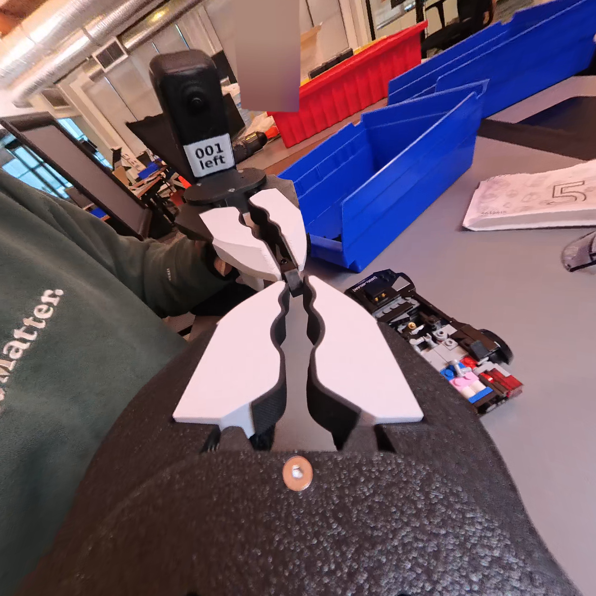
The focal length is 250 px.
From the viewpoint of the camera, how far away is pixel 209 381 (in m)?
0.073

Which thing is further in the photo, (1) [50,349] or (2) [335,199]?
(2) [335,199]

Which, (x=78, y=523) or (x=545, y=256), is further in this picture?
(x=545, y=256)

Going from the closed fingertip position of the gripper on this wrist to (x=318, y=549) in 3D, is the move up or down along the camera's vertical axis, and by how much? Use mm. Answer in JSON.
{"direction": "down", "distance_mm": 49}

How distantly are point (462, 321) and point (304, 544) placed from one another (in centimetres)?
23.2

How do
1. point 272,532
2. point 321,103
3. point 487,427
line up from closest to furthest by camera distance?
point 272,532
point 487,427
point 321,103

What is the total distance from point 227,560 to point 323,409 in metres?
0.038

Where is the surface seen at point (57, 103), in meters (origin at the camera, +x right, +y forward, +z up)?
(-4.705, 4.900, 3.811)

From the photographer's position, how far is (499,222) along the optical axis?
27.2cm

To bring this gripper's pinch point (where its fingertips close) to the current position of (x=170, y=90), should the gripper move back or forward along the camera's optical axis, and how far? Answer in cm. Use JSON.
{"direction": "forward", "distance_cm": 2.4}

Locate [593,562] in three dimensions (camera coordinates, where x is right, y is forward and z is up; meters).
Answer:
(0.137, 0.116, -0.123)

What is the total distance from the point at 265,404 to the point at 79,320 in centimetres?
24.7

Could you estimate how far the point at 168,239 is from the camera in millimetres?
3624

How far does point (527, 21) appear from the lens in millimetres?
514

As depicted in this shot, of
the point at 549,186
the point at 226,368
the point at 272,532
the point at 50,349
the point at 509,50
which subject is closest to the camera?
the point at 272,532

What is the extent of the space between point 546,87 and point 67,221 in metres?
0.799

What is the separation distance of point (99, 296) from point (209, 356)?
25.5 centimetres

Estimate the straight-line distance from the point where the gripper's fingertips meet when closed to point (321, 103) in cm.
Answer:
72.4

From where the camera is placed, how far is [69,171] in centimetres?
55.6

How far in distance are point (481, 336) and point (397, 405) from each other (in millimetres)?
151

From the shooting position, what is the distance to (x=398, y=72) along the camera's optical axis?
0.632 metres

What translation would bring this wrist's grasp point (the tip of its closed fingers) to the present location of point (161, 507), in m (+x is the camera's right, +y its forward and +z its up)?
(-0.024, -0.099, -0.046)

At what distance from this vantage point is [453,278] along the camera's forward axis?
0.257m

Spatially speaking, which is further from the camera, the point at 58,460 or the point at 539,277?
the point at 539,277

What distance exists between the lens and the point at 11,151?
4.083 metres

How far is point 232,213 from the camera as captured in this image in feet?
0.614

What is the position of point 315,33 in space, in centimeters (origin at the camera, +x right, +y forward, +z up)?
(7.4, 105.7, 111.7)
